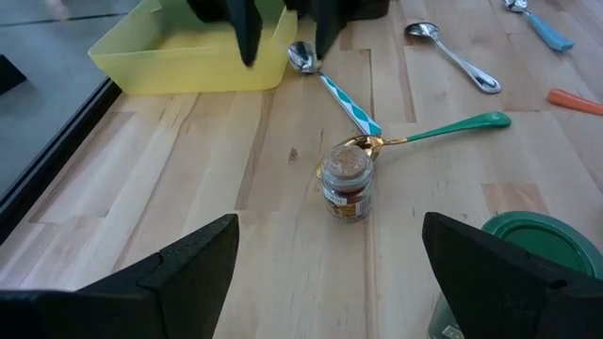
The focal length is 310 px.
> If the lid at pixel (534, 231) were picked up and set down right beside the teal handle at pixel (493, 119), would it have moved mostly away from the camera or toward the camera?
Away from the camera
> If a photographer sorted just the lid and the teal handle into near and far layers, would the lid go in the background or the foreground?
The foreground
> If the lid were pushed a little toward the left edge of the frame, would it get farther from the centre?
No
> Treated as a south-up map, would the teal handle lie to the south of the lid?
Yes
> Suppose you tipped the photo onto its side so its top edge faced right. Which of the lid or the teal handle would sit nearer the left edge?
The lid
